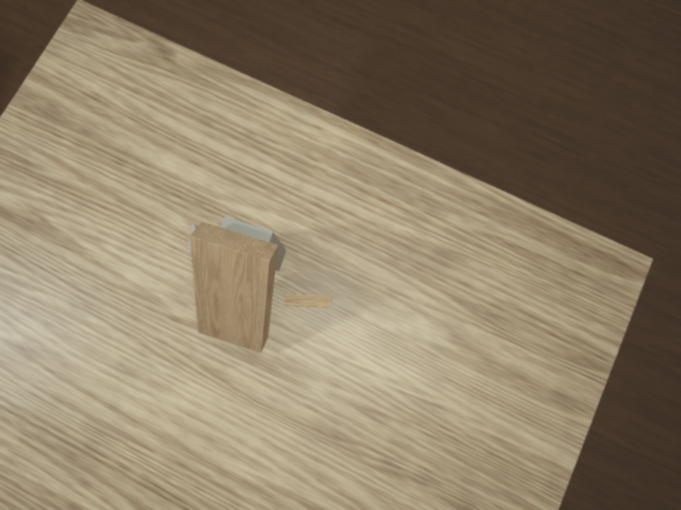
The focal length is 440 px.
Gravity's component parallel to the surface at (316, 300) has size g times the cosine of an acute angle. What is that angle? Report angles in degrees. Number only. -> 90
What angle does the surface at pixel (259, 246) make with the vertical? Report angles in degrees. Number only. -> 53
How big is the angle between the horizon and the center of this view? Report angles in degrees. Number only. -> 81
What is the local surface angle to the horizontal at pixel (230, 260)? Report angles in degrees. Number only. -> 53
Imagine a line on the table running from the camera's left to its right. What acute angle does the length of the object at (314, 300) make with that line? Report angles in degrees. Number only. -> 2
